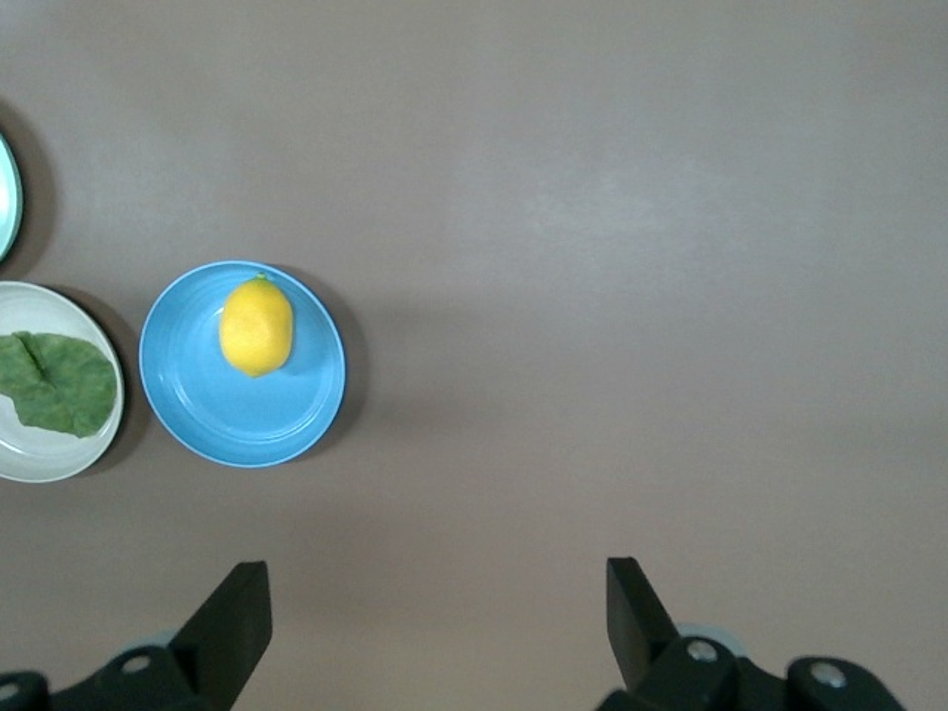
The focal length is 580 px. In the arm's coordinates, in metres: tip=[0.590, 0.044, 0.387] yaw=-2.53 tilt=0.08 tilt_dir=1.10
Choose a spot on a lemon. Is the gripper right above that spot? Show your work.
Lemon: at (255, 332)
Where the gripper would land: (491, 357)
Error right in the image ≈ -0.201 m
Error up in the image ≈ 0.032 m
Image right, in the arm's axes = (cos(yaw), sin(yaw)) = (cos(-2.53), sin(-2.53)) = (-0.819, -0.574)
Image up, in the arm's axes = (-sin(yaw), cos(yaw)) = (0.574, -0.819)
Move = error right × image right + error up × image up = -0.201 × (-0.819, -0.574) + 0.032 × (0.574, -0.819) = (0.183, 0.089) m
Target = tip + move = (0.590, 0.044) + (0.183, 0.089) = (0.773, 0.133) m
Distance to move = √(0.183² + 0.089²) = 0.203 m
Lined up (within 0.02 m)? 0.203 ≥ 0.02, so no
